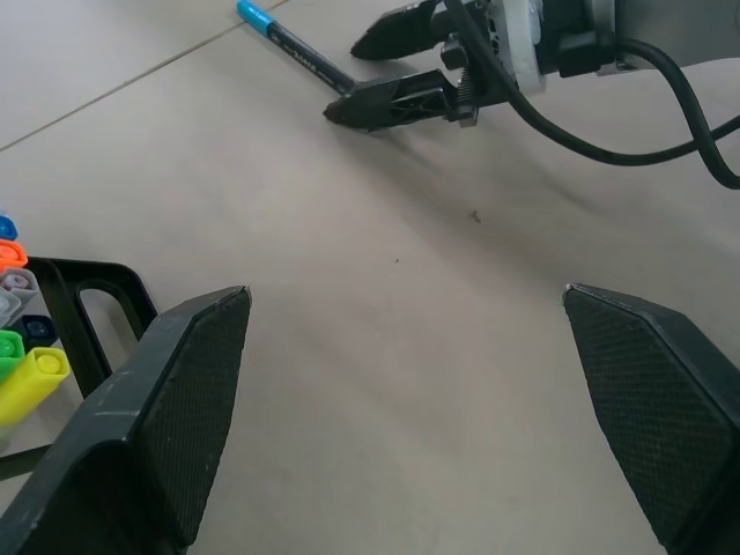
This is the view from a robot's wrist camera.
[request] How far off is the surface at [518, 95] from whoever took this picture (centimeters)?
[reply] Around 20.3cm.
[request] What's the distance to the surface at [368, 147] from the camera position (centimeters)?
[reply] Around 25.0cm.
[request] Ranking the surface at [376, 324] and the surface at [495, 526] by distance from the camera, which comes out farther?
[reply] The surface at [376, 324].
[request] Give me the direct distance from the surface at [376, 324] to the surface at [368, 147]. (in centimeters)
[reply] Around 10.3cm.
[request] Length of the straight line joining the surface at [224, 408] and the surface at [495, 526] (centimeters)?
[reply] Around 13.8cm.
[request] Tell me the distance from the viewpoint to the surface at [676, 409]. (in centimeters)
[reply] Around 6.5cm.
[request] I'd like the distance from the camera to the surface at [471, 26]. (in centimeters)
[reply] Around 19.1cm.
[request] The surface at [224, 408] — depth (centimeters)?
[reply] Around 8.2cm.
